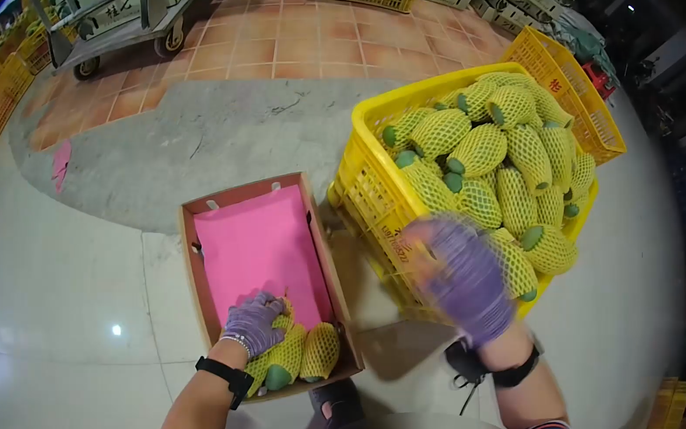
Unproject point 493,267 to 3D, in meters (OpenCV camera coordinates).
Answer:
(0.125, 0.041, 0.194)

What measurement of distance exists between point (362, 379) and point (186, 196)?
2.035 ft

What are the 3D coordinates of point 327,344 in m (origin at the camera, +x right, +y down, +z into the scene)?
(-0.029, 0.246, 0.468)

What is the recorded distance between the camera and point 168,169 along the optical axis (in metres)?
0.597

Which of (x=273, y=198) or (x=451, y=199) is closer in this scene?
(x=451, y=199)

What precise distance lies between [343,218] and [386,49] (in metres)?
0.703

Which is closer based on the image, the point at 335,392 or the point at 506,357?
the point at 506,357

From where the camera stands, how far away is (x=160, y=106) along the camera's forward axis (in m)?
0.651

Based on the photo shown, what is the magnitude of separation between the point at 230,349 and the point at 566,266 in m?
0.545

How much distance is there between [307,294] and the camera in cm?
55.3

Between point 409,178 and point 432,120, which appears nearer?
point 409,178

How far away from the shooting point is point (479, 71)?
1.583 ft

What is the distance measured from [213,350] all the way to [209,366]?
0.029 meters

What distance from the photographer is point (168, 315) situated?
0.504 meters

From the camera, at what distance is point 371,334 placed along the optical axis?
1.924 feet

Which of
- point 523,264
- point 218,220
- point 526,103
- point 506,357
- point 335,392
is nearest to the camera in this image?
point 506,357

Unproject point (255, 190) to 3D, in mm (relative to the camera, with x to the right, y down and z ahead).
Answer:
(-189, -55, 562)

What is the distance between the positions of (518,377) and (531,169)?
31.1 cm

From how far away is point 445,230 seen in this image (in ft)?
0.683

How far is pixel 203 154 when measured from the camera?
24.70 inches

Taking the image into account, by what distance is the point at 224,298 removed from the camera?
525 mm

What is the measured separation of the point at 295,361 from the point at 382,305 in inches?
9.41

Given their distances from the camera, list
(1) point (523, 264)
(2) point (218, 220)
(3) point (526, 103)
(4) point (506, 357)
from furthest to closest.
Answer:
1. (2) point (218, 220)
2. (3) point (526, 103)
3. (1) point (523, 264)
4. (4) point (506, 357)
